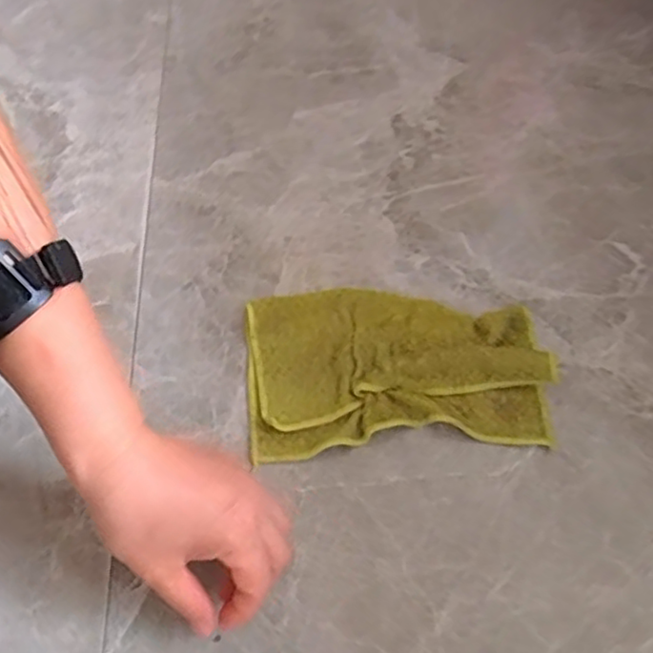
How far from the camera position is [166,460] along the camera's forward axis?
34.0 cm

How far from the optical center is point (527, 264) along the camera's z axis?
53.7 cm

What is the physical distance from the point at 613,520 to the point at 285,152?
0.39 metres

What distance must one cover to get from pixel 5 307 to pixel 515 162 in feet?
1.54

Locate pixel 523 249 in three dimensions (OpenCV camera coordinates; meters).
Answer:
(0.156, -0.062, 0.546)

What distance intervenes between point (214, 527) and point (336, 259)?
266 millimetres

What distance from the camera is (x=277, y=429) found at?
0.45 meters

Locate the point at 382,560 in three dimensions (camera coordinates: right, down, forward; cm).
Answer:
(3.4, 14.5, 41.7)

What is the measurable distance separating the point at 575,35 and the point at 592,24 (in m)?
0.03

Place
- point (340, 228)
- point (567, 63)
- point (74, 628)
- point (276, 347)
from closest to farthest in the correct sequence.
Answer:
point (74, 628), point (276, 347), point (340, 228), point (567, 63)

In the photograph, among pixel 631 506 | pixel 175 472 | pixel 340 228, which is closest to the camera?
pixel 175 472

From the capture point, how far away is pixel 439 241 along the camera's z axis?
549mm

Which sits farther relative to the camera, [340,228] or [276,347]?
[340,228]

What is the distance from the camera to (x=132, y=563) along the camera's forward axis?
33.6cm

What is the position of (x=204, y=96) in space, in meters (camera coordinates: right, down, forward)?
(-0.124, -0.233, 0.658)

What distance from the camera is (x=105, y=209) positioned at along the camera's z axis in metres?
0.55

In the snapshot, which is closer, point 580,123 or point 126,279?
point 126,279

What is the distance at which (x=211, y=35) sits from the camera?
723mm

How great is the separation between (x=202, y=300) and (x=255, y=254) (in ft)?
0.20

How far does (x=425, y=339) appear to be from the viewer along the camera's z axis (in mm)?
493

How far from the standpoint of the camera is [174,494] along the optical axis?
0.33 m

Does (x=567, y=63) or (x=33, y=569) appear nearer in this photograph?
(x=33, y=569)

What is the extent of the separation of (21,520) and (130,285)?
18.9cm
